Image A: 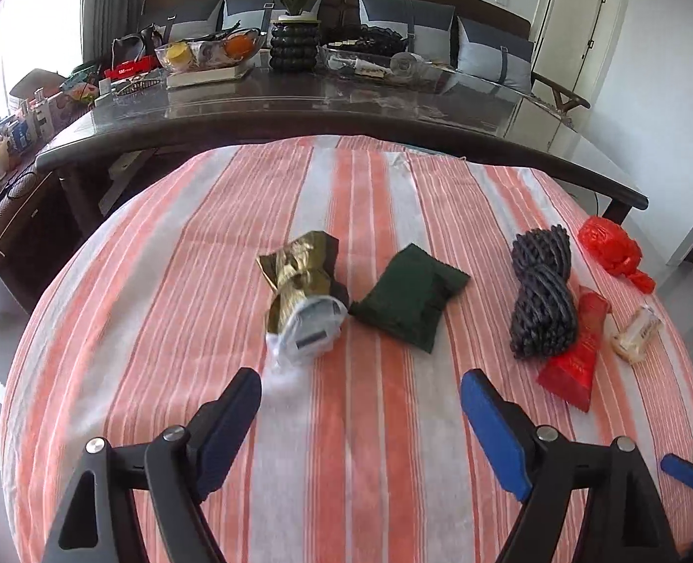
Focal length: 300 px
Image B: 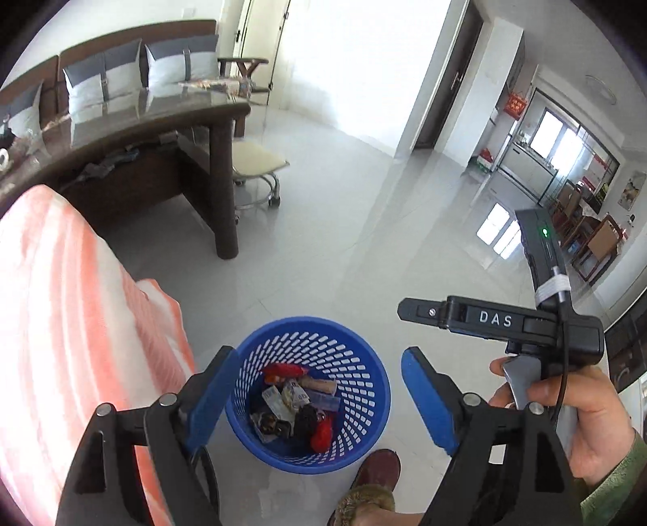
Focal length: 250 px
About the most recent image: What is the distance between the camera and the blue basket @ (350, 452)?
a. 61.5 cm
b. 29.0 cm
b.
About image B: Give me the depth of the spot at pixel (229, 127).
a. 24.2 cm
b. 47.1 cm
b.
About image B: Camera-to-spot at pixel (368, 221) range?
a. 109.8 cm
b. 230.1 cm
a.
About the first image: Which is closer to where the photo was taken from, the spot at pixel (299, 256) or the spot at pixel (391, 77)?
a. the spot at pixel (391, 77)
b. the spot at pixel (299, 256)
b.
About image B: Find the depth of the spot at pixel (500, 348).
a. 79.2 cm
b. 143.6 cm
a.
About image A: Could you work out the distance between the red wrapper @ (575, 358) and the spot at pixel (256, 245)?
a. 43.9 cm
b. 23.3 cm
b.
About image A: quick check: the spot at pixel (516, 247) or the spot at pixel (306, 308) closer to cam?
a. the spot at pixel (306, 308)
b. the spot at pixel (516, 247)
a.
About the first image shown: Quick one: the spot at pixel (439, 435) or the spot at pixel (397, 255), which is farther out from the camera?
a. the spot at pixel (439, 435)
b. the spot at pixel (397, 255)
b.
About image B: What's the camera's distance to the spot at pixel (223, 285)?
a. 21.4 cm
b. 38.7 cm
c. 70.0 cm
c.
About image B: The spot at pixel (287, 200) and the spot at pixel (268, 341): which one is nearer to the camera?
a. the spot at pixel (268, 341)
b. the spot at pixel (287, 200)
a.
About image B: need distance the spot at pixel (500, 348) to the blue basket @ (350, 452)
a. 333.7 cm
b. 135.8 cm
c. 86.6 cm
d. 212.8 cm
c.
